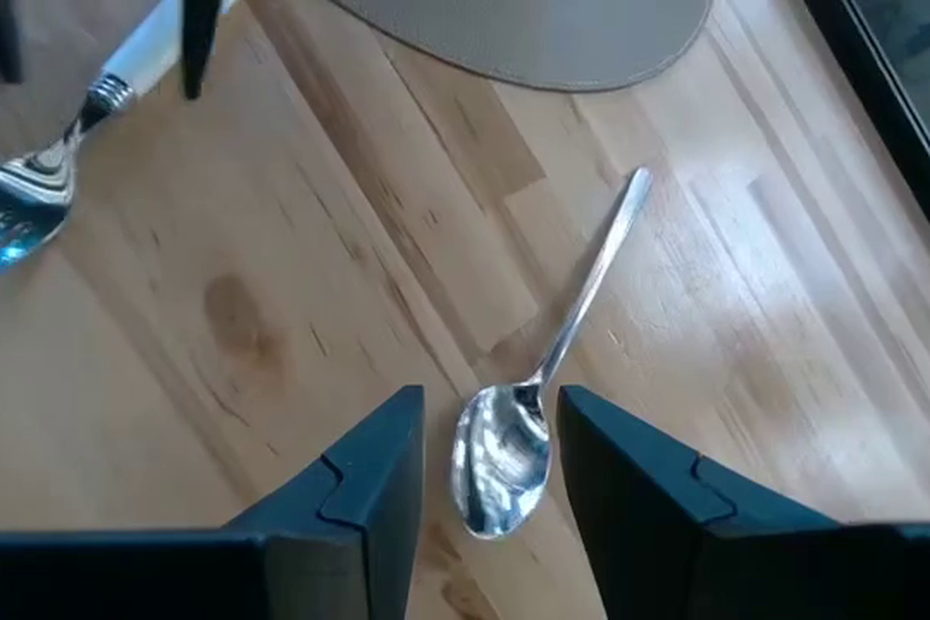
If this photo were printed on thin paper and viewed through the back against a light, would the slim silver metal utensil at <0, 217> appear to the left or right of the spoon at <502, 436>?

Right.

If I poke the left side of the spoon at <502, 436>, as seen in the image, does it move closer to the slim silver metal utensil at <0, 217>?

No.

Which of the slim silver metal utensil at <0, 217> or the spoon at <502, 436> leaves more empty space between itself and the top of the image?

The spoon.

